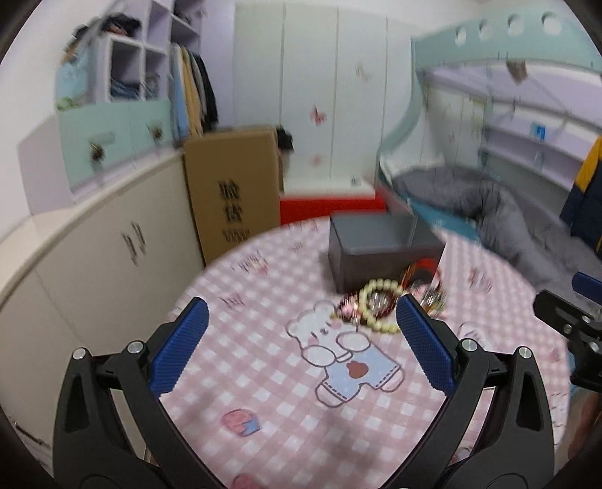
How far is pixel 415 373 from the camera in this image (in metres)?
0.178

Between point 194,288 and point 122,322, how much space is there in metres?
0.513

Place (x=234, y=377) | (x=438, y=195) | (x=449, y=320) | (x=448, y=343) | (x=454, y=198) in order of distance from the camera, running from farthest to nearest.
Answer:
(x=438, y=195) → (x=454, y=198) → (x=449, y=320) → (x=234, y=377) → (x=448, y=343)

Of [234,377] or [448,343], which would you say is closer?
[448,343]

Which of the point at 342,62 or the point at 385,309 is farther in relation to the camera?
the point at 342,62

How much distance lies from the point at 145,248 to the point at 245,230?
1.837ft

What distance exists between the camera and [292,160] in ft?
5.634

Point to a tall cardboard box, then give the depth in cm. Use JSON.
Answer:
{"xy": [233, 196], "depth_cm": 108.7}

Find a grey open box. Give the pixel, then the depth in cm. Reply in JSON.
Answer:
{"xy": [380, 246], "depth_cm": 25.7}

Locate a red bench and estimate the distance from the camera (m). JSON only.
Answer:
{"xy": [331, 207], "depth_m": 1.528}

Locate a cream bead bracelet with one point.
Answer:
(376, 307)

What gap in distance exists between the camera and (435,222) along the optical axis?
3.541 ft

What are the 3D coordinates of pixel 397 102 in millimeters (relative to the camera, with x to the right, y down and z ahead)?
(741, -1022, 1512)

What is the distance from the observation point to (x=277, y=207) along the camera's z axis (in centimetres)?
115.3

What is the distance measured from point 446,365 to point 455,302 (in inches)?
10.06

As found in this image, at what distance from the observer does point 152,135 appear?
2.710 feet

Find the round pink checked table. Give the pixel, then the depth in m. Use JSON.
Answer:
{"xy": [285, 391], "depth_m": 0.171}

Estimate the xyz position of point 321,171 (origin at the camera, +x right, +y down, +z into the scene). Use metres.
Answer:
(0.141, -0.477, 1.775)

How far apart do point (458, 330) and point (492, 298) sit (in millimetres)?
100

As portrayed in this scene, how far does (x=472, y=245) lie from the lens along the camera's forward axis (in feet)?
1.232

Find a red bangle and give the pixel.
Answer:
[427,265]

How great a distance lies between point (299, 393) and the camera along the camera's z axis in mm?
170

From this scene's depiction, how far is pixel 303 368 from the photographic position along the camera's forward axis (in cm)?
19.3
